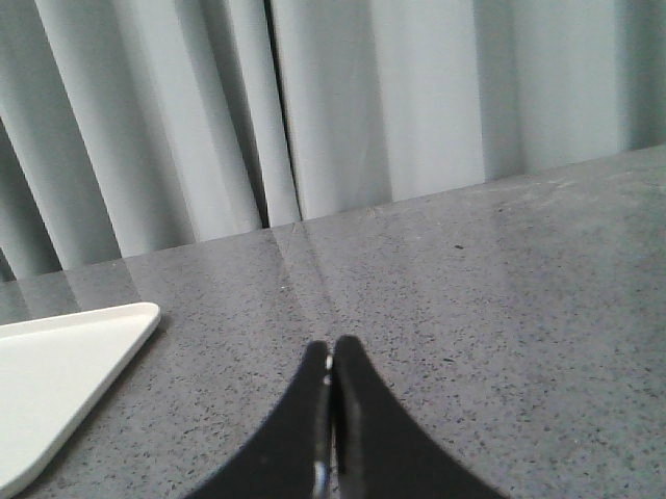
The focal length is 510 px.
Is the spot at (339, 87) more in the foreground than the spot at (346, 309)? No
depth of the spot at (100, 164)
Give it in inches. Reply in plain English. Around 24.8 inches.
So how far away from us is the spot at (313, 437) in this picture, in inches? Reply in plain English. Looks like 2.9 inches.
